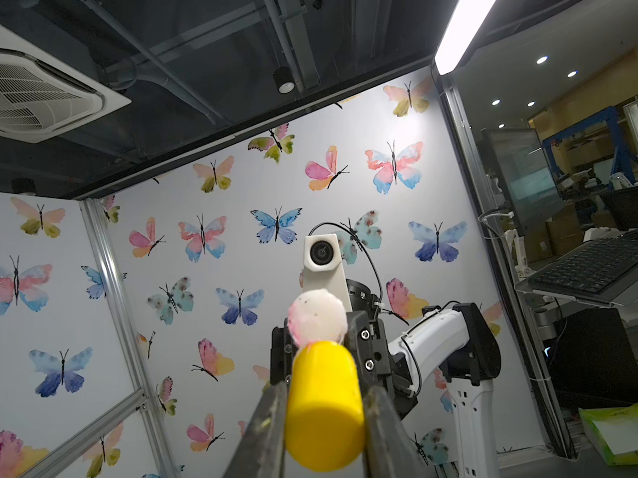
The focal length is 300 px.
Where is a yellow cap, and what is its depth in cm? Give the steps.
Position in the image: (324, 416)
Opposite edges: (287, 408), (362, 404)
Size in pixels = √((362 − 287)² + (408 − 404)²) = 75 px
Actual size ≈ 2.1 cm
Depth = focal length × actual size / size in pixels = 300 × 2.1 / 75 = 8.4 cm
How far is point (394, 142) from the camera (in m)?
0.770
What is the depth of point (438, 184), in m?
0.761
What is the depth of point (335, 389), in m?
0.085
